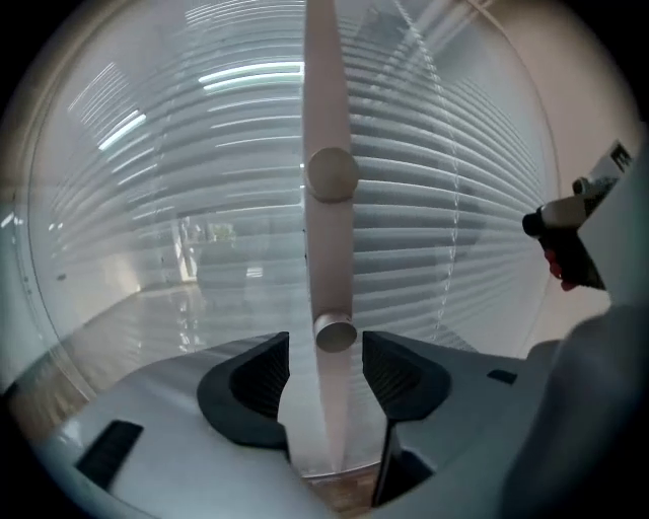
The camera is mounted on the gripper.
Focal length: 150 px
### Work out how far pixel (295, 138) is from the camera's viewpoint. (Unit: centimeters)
11.0 centimeters

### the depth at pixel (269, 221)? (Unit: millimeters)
123 millimeters

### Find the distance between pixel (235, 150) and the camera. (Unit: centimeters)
10.4 centimeters

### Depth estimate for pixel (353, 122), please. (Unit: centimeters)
10.9 centimeters

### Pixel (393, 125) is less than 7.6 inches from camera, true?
yes

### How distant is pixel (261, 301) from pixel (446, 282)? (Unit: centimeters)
22.4 centimeters

